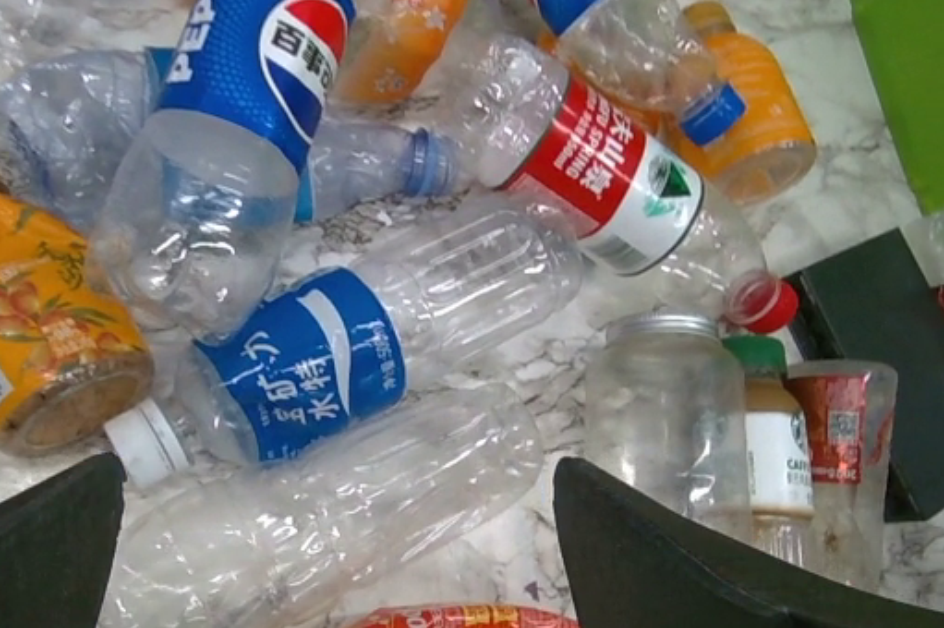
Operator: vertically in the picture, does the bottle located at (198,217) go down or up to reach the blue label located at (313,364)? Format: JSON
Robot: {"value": "down"}
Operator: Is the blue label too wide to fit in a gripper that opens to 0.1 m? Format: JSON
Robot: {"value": false}
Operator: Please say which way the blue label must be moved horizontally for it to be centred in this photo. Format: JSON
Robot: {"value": "right"}
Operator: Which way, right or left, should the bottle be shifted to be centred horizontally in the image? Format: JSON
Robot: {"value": "right"}
